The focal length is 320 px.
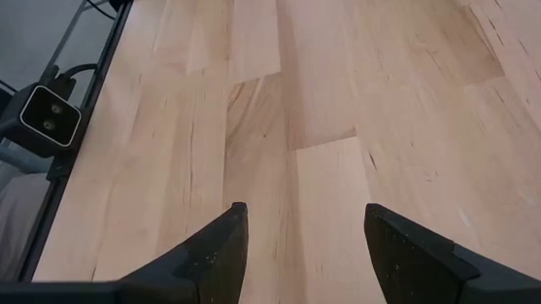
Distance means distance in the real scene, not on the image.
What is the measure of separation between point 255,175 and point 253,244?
46 millimetres

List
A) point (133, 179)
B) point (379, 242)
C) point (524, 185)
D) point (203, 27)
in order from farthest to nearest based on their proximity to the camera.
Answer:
point (203, 27) > point (133, 179) > point (524, 185) > point (379, 242)

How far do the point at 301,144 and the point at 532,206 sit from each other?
0.417 feet

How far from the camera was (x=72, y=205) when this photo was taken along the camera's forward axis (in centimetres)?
25.4

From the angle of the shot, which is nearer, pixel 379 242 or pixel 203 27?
pixel 379 242

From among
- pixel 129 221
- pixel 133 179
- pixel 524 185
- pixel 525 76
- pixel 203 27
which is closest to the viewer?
pixel 524 185

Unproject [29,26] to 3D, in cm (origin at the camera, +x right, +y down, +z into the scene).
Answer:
(-202.6, -105.5, 274.4)

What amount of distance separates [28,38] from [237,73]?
10.332 feet

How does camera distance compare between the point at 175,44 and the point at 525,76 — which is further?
the point at 175,44

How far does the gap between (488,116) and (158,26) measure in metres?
0.335

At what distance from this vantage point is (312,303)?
156 millimetres

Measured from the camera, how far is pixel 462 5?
0.226 metres

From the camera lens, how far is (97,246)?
22.2cm

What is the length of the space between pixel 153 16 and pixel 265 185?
288 millimetres

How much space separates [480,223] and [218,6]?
315 mm

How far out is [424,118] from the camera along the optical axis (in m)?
0.189

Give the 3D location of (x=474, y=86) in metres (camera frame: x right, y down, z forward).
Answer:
(0.124, -0.040, 0.188)

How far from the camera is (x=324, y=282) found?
159 mm

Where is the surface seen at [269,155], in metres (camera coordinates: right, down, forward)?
(0.000, 0.003, 0.213)

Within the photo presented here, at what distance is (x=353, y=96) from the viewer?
21.6 cm

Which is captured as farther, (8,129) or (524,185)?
(8,129)

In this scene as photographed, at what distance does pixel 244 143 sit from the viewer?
0.227 meters

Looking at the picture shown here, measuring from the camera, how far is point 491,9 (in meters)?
0.215
